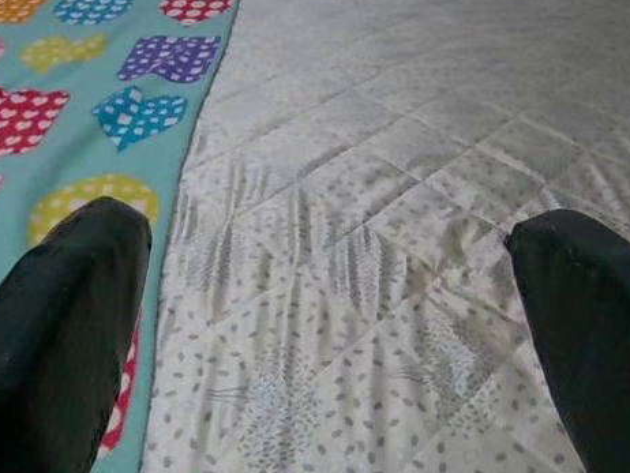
**Question:** Work out how far point (154, 62) is from the camera's viewpoint. I need it in centimeters. Just the number.
**Answer:** 81.1

**Question:** Is point (108, 450) nearer the camera than point (513, 361), or is it the reverse?
**Answer:** point (108, 450)

**Question:** Work out how far point (477, 161) is from the camera's viewpoint. I need it in centimeters. Just the number.
**Answer:** 67.6

